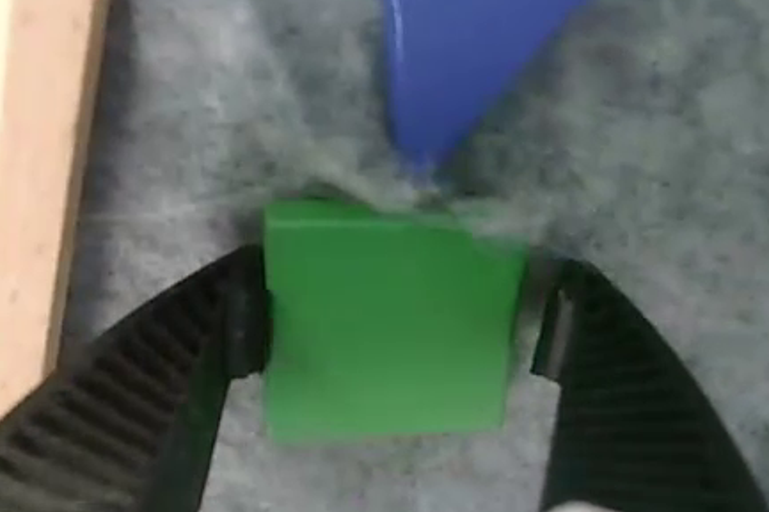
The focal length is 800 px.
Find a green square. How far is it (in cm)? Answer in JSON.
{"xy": [391, 306], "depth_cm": 12.2}
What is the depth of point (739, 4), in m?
0.109
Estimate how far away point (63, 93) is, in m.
0.103
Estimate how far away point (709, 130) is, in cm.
11.5
